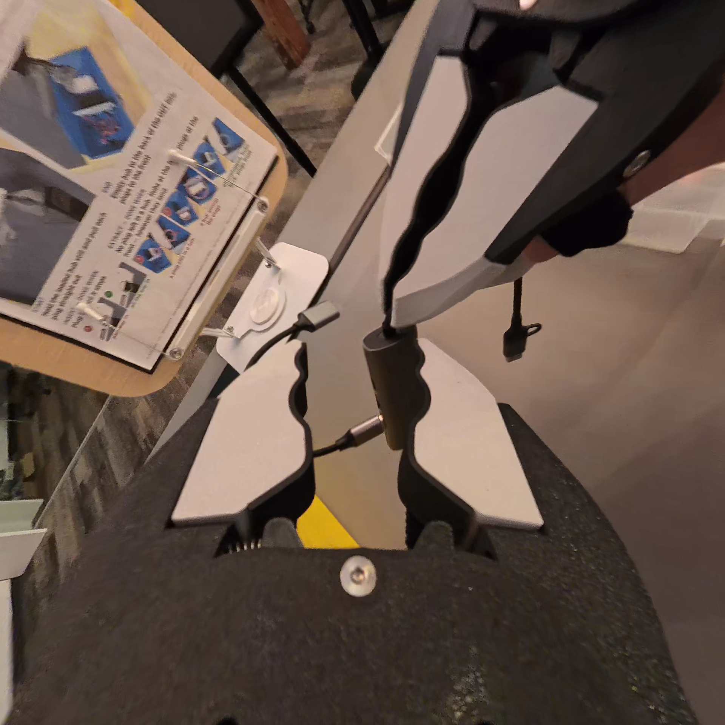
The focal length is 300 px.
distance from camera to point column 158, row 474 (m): 0.069
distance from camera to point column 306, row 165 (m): 0.927
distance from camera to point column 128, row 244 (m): 0.306
